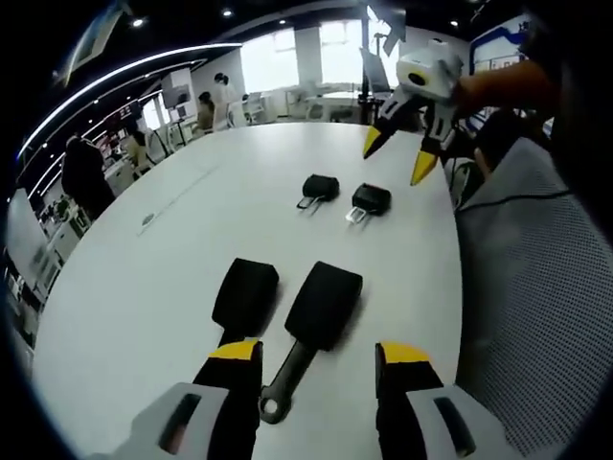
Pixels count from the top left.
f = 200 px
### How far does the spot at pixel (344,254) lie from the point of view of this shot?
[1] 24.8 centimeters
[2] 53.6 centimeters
[1] 24.8 centimeters

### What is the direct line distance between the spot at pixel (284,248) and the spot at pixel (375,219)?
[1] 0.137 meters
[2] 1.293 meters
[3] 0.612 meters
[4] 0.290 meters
[1] 0.137 meters

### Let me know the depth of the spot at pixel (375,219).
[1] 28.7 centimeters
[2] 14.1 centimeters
[1] 28.7 centimeters

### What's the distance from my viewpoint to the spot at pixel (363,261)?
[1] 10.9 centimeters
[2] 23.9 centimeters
[2] 23.9 centimeters

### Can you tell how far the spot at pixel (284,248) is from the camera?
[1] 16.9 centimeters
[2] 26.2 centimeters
[2] 26.2 centimeters

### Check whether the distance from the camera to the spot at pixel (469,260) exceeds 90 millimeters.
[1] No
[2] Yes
[2] Yes

